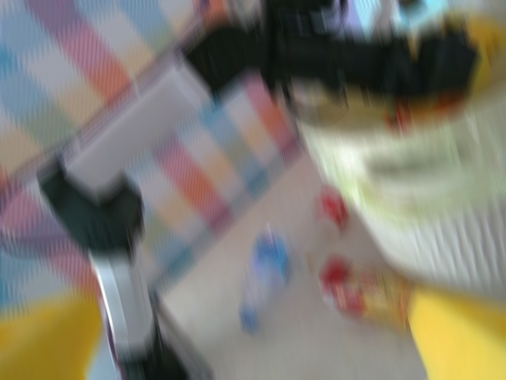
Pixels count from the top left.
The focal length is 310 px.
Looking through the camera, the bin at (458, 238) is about 32.8 centimetres away.
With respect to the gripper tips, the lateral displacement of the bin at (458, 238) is 22.1 centimetres right.
